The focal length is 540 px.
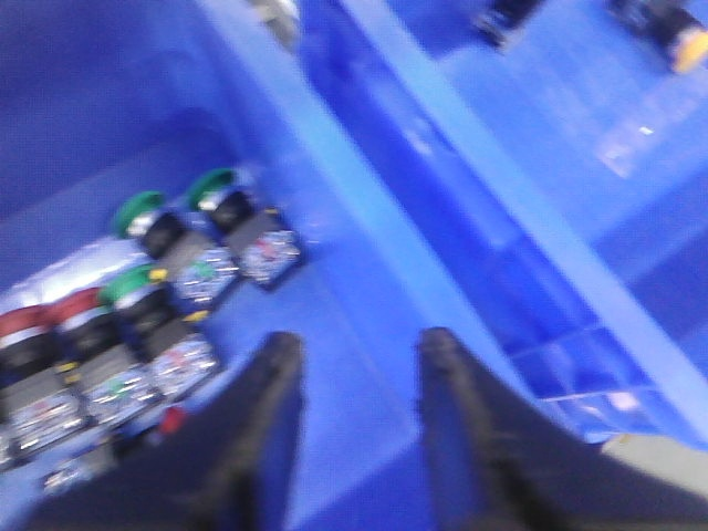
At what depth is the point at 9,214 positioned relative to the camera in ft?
1.109

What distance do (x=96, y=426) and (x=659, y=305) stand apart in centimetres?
37.5

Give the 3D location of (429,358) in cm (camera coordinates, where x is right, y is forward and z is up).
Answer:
(1.4, 9.9, -2.1)

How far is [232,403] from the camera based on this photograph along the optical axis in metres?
0.081

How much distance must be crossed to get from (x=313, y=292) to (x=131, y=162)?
148 millimetres

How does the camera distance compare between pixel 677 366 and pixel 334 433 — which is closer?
pixel 677 366

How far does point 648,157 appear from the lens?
17.24 inches

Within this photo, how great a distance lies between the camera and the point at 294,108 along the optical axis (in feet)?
0.801

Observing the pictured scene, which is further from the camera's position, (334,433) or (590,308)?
(334,433)

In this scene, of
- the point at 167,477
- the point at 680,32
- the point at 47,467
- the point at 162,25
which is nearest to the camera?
the point at 167,477

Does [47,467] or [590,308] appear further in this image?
[47,467]

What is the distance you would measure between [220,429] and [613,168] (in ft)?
1.414

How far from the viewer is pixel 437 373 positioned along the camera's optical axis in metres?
0.093

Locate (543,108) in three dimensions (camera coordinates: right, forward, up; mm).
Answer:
(154, 448, 110)

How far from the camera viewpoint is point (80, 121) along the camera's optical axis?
30.7cm

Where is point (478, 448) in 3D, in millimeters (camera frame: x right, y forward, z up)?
(16, 69, -26)

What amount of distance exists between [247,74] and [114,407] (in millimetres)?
187

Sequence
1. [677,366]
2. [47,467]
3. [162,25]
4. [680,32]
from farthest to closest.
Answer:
1. [680,32]
2. [47,467]
3. [162,25]
4. [677,366]

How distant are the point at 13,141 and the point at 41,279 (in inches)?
3.55

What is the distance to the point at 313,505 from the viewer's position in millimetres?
327

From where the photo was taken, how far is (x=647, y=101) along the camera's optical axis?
0.457m

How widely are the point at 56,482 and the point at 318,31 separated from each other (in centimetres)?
28.2

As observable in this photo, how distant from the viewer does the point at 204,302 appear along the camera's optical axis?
0.337m
